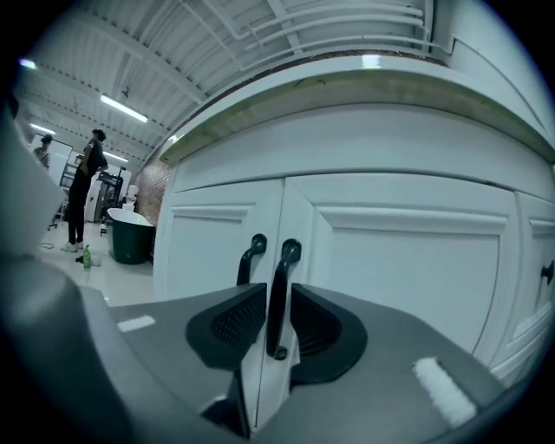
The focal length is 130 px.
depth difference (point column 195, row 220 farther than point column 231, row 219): 3.6 cm
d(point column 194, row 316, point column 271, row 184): 11.8 cm
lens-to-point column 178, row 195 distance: 22.6 cm
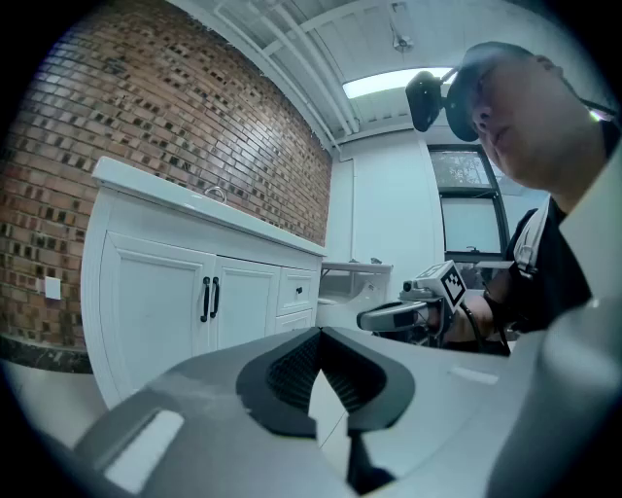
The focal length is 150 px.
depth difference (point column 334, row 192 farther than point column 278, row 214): 70.4 cm
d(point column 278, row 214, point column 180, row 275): 94.8 cm
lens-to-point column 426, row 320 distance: 17.9 cm
